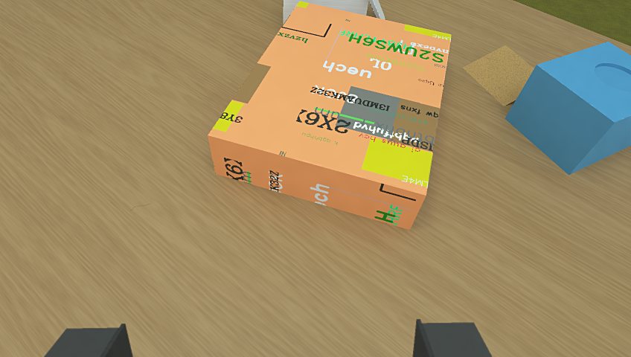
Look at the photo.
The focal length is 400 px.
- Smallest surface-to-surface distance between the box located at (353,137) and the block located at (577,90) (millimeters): 69 mm
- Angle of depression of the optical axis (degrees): 51 deg
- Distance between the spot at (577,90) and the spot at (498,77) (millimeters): 104 mm
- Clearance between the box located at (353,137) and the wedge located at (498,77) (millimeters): 31 mm
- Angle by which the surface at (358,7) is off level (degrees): 90 deg
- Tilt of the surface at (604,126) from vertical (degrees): 0 deg
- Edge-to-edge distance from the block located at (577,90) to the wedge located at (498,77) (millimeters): 11 mm
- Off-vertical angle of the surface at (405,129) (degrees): 90 deg
